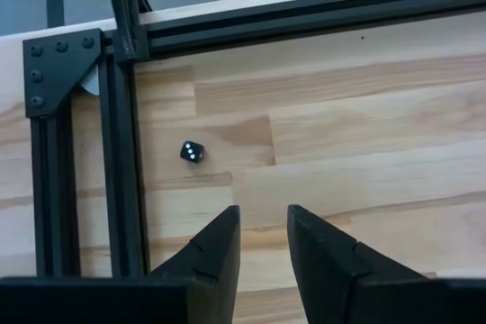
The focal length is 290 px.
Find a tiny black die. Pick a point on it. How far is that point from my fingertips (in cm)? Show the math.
Where the fingertips would meet: pixel (266, 215), depth ≈ 11.0 cm
Tiny black die: pixel (192, 154), depth ≈ 21.0 cm
Ahead = object depth − fingertip depth = 21.0 − 11.0 = 10.0 cm
Right of the fingertips ≈ -4.4 cm
Down from the fingertips ≈ -2.6 cm
Total distance = √(ahead² + right² + down²) = √(10.0² + (-4.4)² + (-2.6)²) = 11.2 cm
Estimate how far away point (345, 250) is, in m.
0.070
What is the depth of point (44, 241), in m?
0.205
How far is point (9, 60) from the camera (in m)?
0.244
